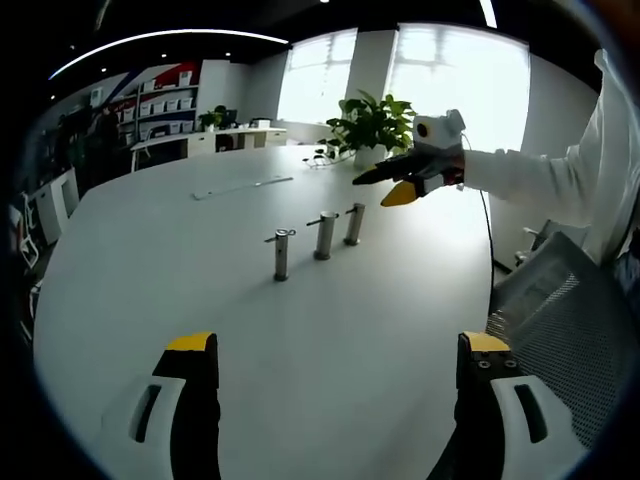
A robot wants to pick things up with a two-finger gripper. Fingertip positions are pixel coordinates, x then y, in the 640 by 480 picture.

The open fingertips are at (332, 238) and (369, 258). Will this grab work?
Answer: No

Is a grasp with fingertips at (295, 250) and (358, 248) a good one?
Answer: No

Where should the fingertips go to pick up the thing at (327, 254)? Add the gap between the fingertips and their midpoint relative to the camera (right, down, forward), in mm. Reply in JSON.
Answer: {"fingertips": [[312, 230], [337, 240]], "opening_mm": 40, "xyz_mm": [-11, -12, 282]}

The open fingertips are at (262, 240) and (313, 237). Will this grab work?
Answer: No

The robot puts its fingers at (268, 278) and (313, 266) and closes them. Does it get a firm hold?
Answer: No

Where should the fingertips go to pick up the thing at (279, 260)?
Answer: [[262, 263], [299, 248]]

